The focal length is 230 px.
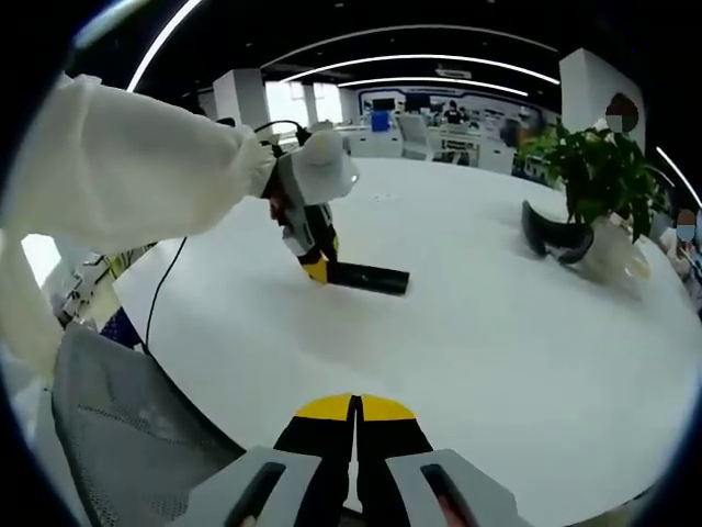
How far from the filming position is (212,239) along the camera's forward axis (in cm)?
51.5

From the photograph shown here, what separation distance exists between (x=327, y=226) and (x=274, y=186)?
0.107 meters

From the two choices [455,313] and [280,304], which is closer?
[455,313]

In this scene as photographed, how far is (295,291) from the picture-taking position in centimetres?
32.8

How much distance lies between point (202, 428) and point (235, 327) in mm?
147

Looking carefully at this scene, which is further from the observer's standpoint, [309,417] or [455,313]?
[455,313]

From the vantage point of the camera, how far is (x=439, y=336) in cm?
24.6

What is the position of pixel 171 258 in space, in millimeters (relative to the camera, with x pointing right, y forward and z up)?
(-486, 481, 65)

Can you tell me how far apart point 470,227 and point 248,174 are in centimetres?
41.5

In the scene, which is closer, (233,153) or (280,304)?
(233,153)

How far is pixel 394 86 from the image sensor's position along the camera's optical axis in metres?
3.832

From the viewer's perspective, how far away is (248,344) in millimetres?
262

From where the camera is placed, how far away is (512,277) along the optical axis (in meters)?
0.302

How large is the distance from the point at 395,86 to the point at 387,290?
5.829 meters

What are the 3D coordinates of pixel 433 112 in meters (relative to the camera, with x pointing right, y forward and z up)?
(1.803, 3.860, 3.772)

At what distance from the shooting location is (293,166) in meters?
0.207

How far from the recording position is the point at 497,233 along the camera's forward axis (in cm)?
40.4

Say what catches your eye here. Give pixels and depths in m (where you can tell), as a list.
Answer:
- desk (495, 329): 0.239 m
- remote control (368, 278): 0.317 m
- white sleeve (133, 166)
- potted plant (591, 166)
